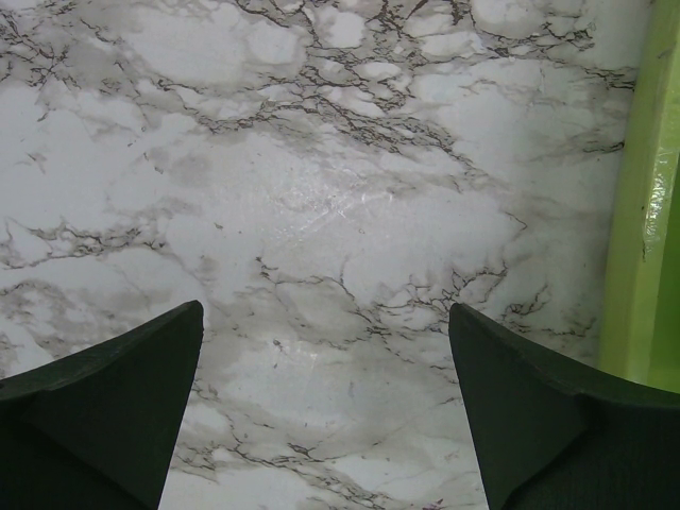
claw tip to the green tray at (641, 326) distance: 4.7 inches.
